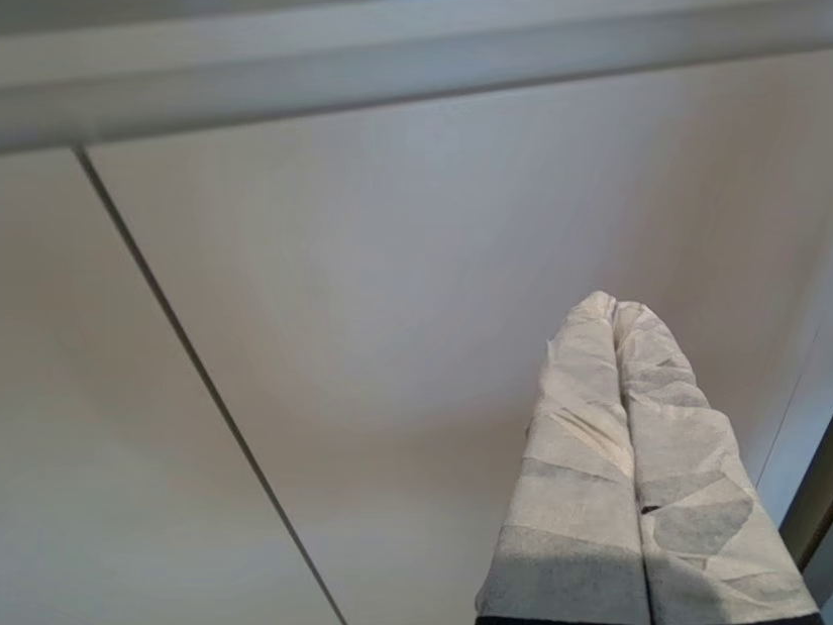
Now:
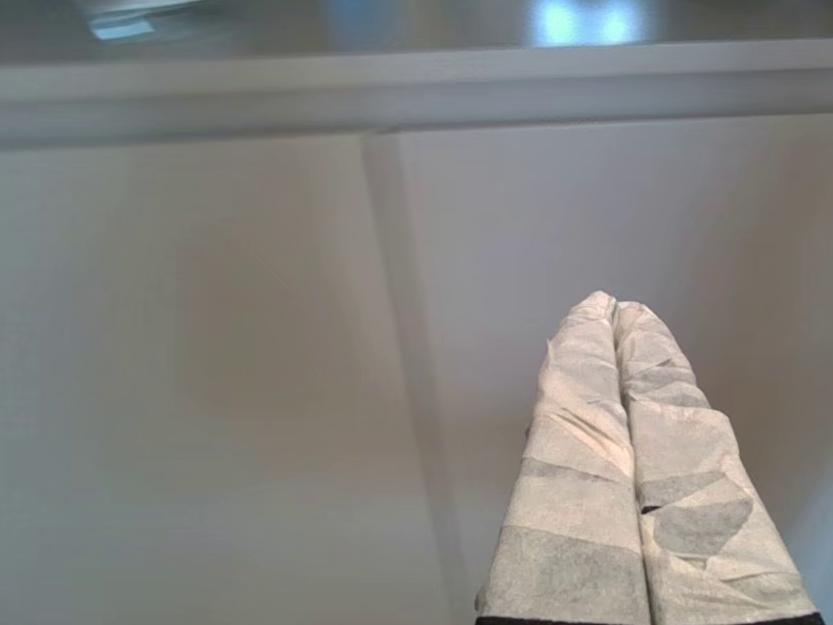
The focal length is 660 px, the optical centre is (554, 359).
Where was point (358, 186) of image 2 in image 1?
[68, 208]
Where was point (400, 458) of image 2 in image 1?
[233, 511]
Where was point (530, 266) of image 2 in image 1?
[343, 281]
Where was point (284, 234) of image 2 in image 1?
out of view
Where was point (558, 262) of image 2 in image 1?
[379, 272]
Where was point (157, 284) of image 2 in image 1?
out of view
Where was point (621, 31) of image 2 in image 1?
out of view
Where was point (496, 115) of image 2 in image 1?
[248, 94]
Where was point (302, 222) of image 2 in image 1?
out of view
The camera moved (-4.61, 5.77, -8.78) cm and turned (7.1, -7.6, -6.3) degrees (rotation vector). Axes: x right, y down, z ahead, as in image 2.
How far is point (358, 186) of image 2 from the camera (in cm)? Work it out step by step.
In image 1: (68, 208)
Lens distortion: small
Corrected for the turn = (68, 208) rotated by (-7.1, 7.6, 6.3) degrees = (213, 258)
Parallax in x = 213 − 358 = -145 px
Pixels from centre = 213 − 554 = -341 px
Depth = (focal length × move right − pixels from centre × move ahead) / parallax = (660 × (-4.61) − (-341) × (-8.78)) / (-145) = (-3042.6 − 2993.98) / (-145) = -6036.58 / (-145) = 41.6 cm
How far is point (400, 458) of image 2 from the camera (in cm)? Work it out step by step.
In image 1: (233, 511)
Lens distortion: small
Corrected for the turn = (233, 511) rotated by (-7.1, 7.6, 6.3) degrees = (308, 558)
Parallax in y = 558 − 458 = 100 px
Pixels from centre = 558 − 359 = 199 px
Depth = (focal length × move down − pixels from centre × move ahead) / parallax = (660 × 5.77 − 199 × (-8.78)) / 100 = (3808.2 − (-1747.22)) / 100 = 5555.42 / 100 = 55.6 cm
